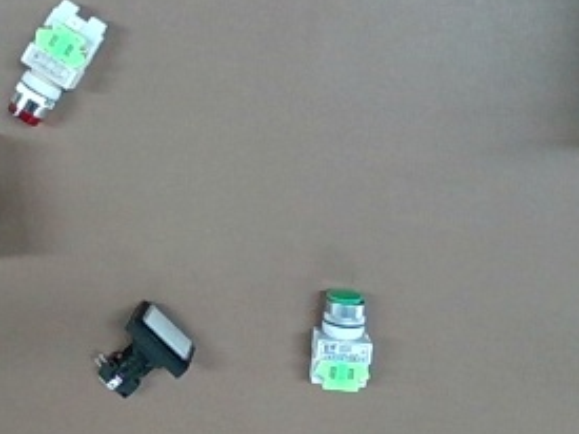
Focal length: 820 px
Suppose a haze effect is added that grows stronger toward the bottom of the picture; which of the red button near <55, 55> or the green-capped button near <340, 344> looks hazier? the green-capped button
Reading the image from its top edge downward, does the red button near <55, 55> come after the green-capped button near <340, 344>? no
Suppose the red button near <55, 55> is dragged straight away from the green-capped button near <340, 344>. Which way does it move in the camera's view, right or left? left
